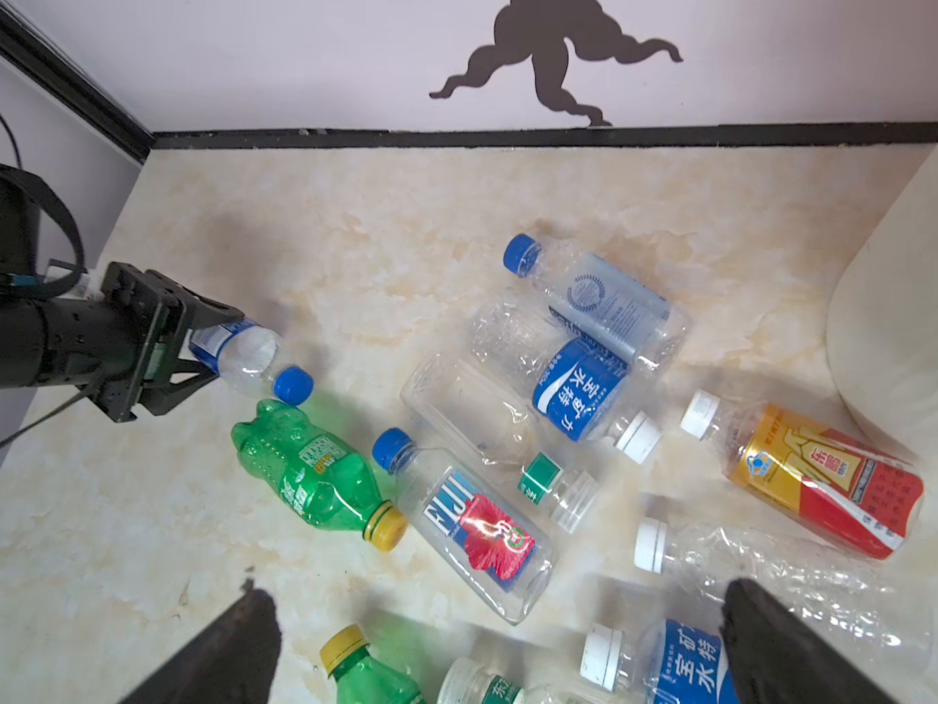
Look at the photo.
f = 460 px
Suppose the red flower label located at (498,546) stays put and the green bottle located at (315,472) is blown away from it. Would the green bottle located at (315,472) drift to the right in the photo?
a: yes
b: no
b
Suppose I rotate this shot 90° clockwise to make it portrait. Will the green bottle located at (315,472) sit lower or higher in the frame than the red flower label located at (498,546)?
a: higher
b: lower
a
